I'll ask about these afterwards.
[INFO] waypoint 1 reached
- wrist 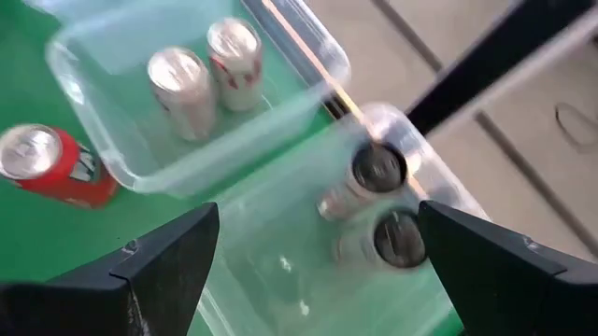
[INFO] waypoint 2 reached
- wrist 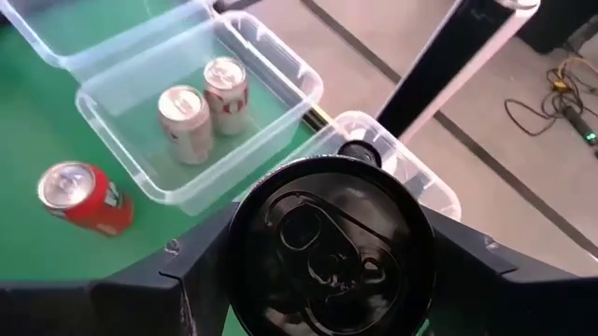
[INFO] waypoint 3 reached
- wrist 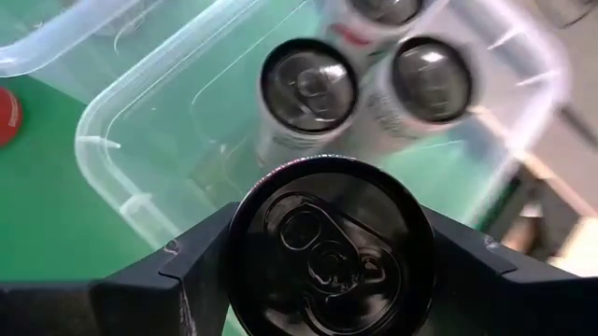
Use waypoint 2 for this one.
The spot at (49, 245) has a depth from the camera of 0.406 metres.
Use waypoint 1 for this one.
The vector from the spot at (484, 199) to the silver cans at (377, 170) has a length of 1.338 metres.
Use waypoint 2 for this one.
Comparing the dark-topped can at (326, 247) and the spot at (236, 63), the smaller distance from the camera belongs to the dark-topped can at (326, 247).
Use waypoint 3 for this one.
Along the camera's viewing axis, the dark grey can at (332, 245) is 0.083 metres out.
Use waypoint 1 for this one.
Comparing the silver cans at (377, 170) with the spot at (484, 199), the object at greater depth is the spot at (484, 199).
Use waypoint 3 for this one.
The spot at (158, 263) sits 0.064 metres from the camera.
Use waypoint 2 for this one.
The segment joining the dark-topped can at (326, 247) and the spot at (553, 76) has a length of 2.531 metres.
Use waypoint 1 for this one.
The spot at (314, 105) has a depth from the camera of 0.309 metres.
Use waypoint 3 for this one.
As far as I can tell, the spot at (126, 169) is 0.156 metres from the camera.
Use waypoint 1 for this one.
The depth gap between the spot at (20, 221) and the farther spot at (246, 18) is 0.135 metres.
